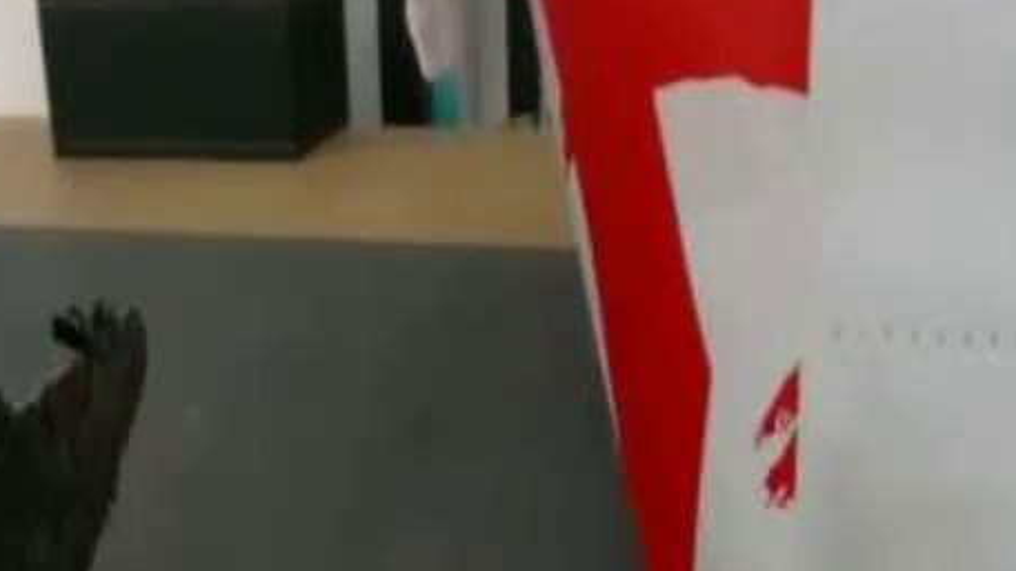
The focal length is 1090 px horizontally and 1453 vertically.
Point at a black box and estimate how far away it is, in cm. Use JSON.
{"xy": [165, 63], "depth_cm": 79.3}
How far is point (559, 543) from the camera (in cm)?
38.9
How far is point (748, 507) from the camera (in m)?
0.244
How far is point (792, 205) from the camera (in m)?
0.230
